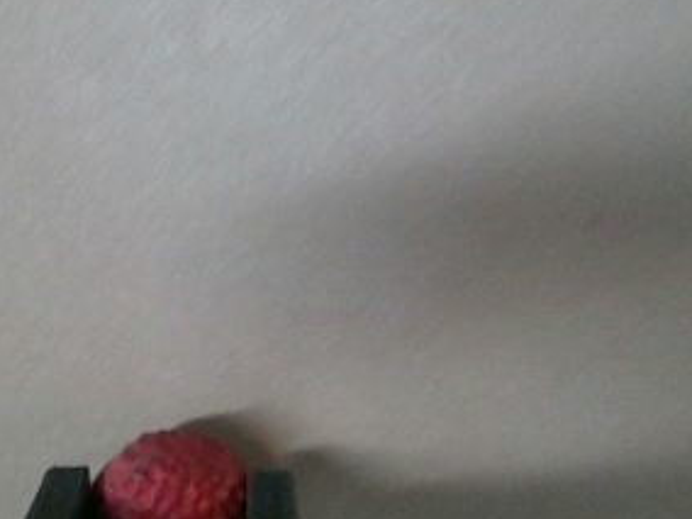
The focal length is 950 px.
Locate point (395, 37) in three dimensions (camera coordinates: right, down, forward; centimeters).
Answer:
(0.8, -3.7, 15.5)

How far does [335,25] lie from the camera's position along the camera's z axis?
156mm

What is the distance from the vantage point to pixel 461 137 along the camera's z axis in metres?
0.16

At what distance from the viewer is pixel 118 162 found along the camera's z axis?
6.56 inches

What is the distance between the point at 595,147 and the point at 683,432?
4.8 cm

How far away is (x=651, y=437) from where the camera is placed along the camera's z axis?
0.16 metres

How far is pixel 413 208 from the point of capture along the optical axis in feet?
0.53

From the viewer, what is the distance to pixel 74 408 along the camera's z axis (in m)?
0.18

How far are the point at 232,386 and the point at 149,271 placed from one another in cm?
2.5

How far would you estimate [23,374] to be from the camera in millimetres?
177

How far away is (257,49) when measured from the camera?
0.16 meters

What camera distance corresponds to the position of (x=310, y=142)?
16.0 centimetres

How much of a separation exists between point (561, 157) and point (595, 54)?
17 mm

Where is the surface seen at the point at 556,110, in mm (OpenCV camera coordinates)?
(34, -24, 155)

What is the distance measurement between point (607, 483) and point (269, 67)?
0.09 m

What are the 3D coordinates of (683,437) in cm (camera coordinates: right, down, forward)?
(5.3, 2.8, 16.1)
